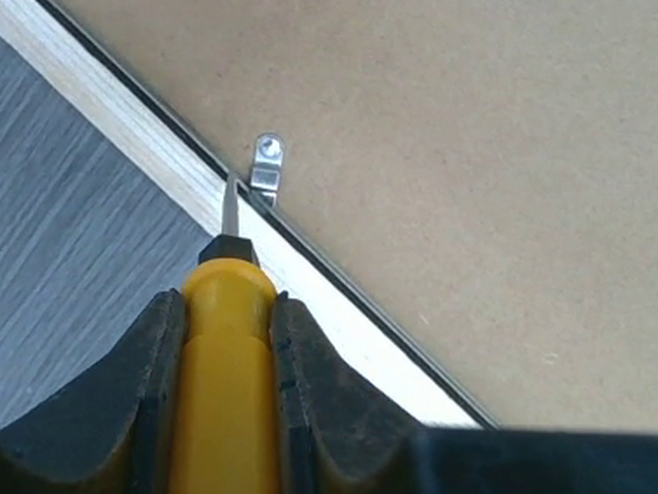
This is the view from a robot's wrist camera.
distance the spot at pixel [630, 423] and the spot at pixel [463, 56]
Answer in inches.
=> I get 4.9 inches.
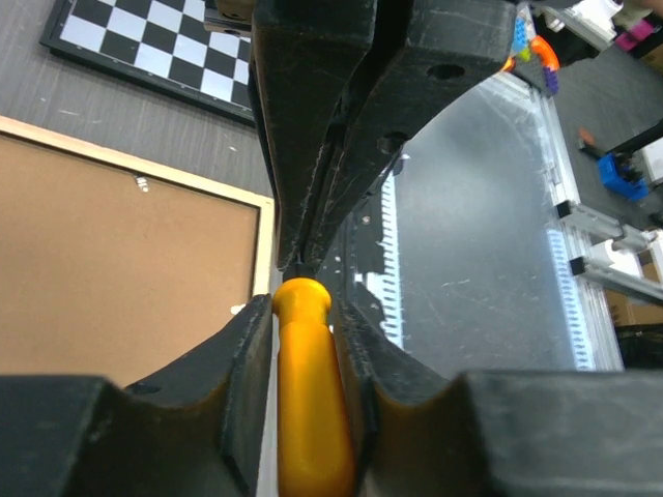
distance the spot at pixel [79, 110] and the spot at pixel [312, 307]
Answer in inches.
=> I get 16.6 inches.
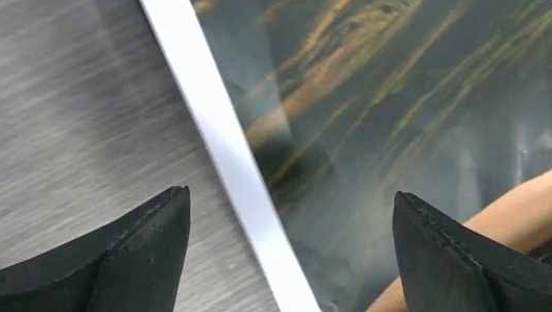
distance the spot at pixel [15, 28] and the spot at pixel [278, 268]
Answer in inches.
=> I get 5.3 inches.
